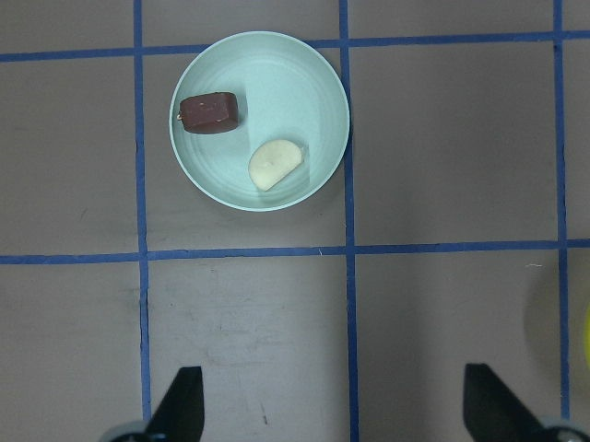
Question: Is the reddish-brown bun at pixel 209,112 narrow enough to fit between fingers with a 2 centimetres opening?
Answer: No

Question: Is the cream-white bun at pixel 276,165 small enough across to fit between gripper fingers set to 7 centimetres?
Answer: Yes

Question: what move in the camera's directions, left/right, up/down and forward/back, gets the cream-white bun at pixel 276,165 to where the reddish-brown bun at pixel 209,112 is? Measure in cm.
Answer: Left by 6.9 centimetres, up by 5.2 centimetres and back by 3.7 centimetres

